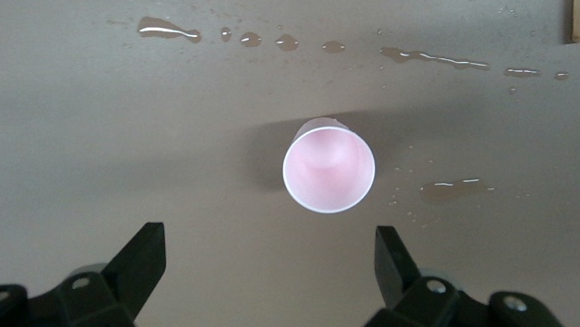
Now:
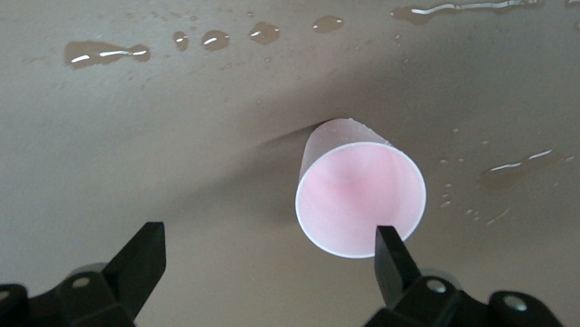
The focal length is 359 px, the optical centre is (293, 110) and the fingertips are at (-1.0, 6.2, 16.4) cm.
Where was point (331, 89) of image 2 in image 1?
[325, 94]
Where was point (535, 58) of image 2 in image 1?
[478, 106]
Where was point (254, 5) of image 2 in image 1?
[284, 21]
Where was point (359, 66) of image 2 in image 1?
[349, 83]
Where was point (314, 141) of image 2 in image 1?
[305, 126]
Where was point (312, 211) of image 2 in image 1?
[292, 174]
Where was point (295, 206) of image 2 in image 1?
[282, 167]
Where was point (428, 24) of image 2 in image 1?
[405, 64]
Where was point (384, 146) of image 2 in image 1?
[357, 137]
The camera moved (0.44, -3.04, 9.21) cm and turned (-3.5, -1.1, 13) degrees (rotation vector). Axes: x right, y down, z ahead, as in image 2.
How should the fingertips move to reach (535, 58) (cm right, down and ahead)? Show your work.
In image 1: (478, 106)
Lens distortion: small
Without the rotation = (478, 106) rotated by (3.5, 1.1, -13) degrees = (480, 41)
Shift in x = 480 - 535 = -55 px
Pixels from centre = 480 - 293 = 187 px
Depth = (focal length * move right - pixels from centre * move ahead) / shift = (359 * 0.44 - 187 * 9.21) / (-55) = (157.96 - 1722.27) / (-55) = -1564.31 / (-55) = 28.4 cm
Right of the camera: about 19.4 cm
Down from the camera: about -4.1 cm
From the fingertips = (right, down, depth) - fingertips = (19.4, -4.1, 28.4) - (-1.0, 6.2, 16.4) = (20.4, -10.3, 12.0) cm
Between the fingers? no
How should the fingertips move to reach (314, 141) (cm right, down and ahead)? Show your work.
In image 1: (305, 126)
Lens distortion: small
Without the rotation = (305, 126) rotated by (3.5, 1.1, -13) degrees = (313, 100)
Shift in y = 100 - 141 = -41 px
Pixels from centre = 100 - 110 = -10 px
Depth = (focal length * move down - pixels from centre * move ahead) / shift = (359 * (-3.04) - (-10) * 9.21) / (-41) = (-1091.36 - (-92.1)) / (-41) = -999.26 / (-41) = 24.4 cm
Right of the camera = (x - centre x) * depth / focal length = (314 - 293) * 24.4 / 359 = 1.4 cm
Down from the camera = (y - centre y) * depth / focal length = (141 - 110) * 24.4 / 359 = 2.1 cm
From the fingertips = (right, down, depth) - fingertips = (1.4, 2.1, 24.4) - (-1.0, 6.2, 16.4) = (2.4, -4.1, 8.0) cm
Between the fingers? no
